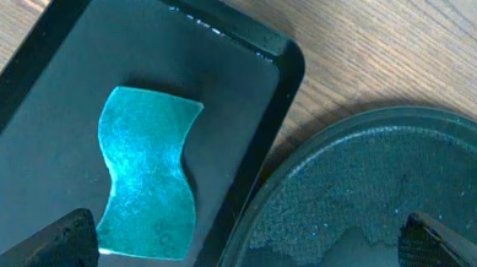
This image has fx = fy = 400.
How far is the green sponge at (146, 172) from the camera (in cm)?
27.3
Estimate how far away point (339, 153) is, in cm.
34.6
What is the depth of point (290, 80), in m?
0.330
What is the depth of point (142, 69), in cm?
32.2
